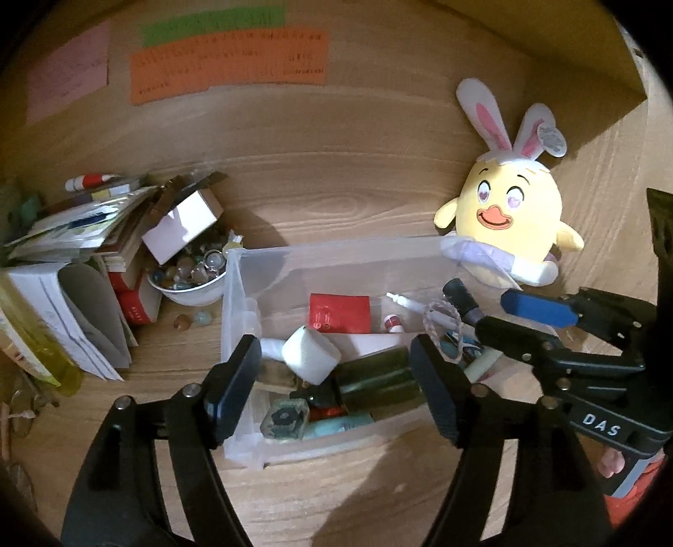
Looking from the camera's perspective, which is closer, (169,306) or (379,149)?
(169,306)

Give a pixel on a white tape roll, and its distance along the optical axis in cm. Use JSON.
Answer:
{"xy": [310, 356], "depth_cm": 16.4}

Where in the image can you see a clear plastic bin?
[337,259]

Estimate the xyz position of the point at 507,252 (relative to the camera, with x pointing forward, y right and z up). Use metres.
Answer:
(0.244, 0.193, 0.023)

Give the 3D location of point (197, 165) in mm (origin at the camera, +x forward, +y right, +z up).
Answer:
(233, -150, 115)

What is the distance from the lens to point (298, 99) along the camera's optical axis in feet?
0.733

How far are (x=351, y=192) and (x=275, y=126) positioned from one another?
0.126 m

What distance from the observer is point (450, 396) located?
0.070 meters

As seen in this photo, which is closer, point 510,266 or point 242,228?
point 510,266

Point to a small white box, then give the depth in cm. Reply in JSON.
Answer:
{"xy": [181, 225], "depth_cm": 19.7}

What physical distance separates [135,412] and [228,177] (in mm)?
252

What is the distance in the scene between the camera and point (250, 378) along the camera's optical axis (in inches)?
3.80

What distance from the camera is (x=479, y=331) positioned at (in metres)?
0.133

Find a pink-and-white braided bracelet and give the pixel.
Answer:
(442,333)

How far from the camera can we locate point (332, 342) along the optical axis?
20.5cm

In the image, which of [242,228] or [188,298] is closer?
[188,298]

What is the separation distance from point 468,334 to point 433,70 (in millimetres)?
306

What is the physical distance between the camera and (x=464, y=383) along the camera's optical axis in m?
0.076

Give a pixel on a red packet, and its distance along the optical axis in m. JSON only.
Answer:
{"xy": [339, 312], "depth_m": 0.228}

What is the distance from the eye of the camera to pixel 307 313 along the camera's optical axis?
26.0 centimetres

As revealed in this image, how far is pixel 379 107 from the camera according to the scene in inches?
9.85

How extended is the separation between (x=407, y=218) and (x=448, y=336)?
0.199m
